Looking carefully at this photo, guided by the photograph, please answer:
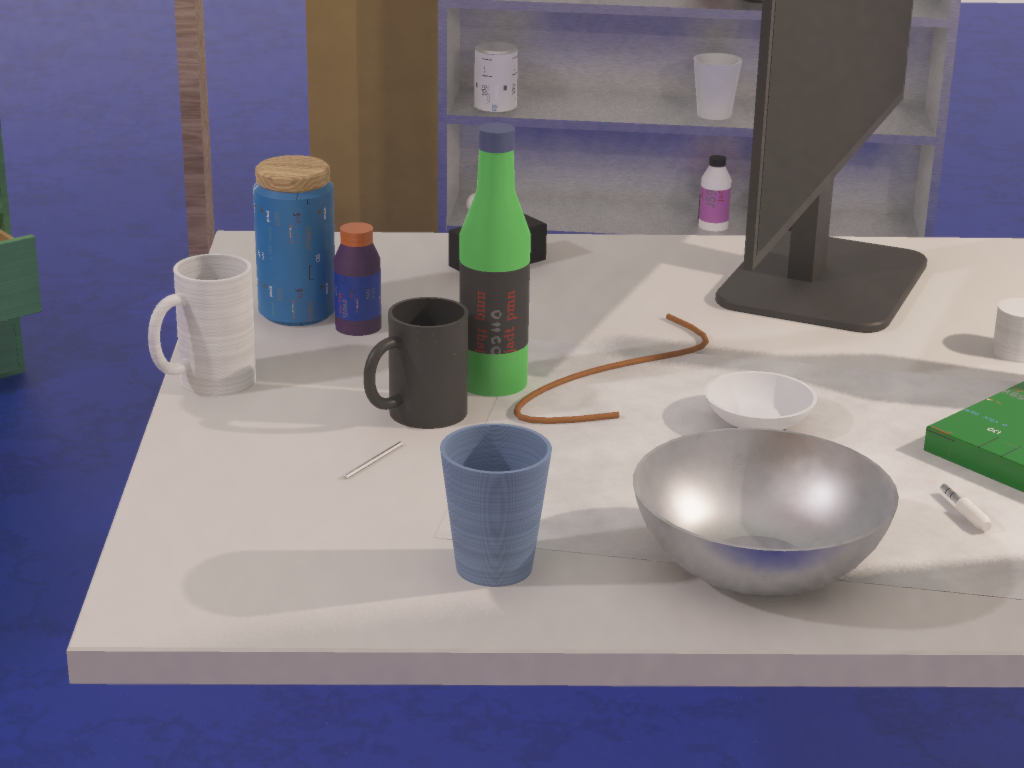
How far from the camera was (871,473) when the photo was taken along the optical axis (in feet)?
4.55

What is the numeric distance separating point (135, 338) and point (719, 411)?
2.06m

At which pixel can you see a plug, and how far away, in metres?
(968, 509), 1.443 metres

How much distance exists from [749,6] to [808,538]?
6.360 ft

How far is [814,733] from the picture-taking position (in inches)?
92.77

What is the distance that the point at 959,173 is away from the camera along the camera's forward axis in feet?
14.38

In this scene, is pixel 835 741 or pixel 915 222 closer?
pixel 835 741

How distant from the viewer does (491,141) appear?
61.30 inches

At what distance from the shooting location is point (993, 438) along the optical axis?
1526mm

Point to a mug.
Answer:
(210, 325)

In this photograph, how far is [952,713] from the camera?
2.40 metres

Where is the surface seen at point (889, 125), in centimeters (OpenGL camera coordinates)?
(65.1, 44.5, -327.2)

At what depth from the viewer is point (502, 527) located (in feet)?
4.33

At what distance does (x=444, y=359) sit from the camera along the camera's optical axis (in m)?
1.55

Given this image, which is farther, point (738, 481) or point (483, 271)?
point (483, 271)

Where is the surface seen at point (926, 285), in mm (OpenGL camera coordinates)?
(413, 98, -1892)

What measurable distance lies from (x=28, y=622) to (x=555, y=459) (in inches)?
49.80

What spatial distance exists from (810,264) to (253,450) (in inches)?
24.46
